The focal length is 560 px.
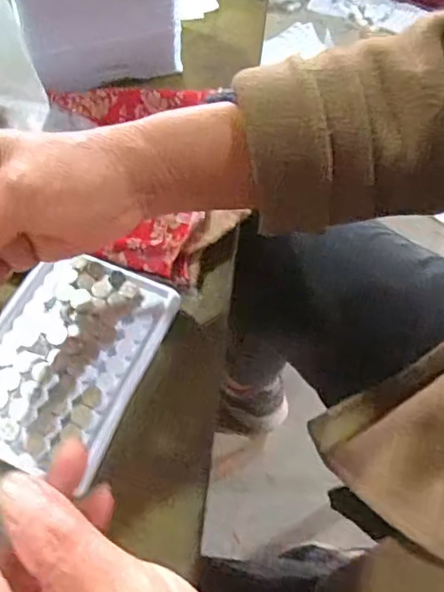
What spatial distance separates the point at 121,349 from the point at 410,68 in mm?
221

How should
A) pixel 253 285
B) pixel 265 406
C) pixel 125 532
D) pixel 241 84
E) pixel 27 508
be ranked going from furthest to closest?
pixel 265 406
pixel 253 285
pixel 125 532
pixel 241 84
pixel 27 508

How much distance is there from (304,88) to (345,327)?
26.9 cm

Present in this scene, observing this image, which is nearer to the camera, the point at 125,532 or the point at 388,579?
the point at 125,532

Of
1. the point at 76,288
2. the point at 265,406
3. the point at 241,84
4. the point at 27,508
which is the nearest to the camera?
the point at 27,508

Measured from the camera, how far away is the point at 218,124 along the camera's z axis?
27.6 centimetres

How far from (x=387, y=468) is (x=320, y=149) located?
0.695 feet

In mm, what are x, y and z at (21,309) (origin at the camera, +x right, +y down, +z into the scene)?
(-126, 8, 349)

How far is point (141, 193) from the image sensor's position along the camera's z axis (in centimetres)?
27.6

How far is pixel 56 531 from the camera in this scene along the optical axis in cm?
19.4

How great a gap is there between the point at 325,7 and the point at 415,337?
147.4cm

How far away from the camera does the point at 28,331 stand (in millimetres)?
336

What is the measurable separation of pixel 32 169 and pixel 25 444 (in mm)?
153

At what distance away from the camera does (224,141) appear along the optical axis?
27.8 cm

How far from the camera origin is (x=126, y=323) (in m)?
0.344

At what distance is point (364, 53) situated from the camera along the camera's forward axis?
28.8 centimetres

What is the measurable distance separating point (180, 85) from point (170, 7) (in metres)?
0.077

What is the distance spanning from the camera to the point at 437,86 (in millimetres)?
276

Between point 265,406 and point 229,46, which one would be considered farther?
point 265,406

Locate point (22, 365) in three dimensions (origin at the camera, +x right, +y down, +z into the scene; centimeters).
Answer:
(-11.5, 4.0, 32.4)

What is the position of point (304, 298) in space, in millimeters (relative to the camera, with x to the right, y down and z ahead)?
(70, 1, 492)

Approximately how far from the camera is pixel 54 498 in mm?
204

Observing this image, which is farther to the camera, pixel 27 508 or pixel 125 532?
pixel 125 532
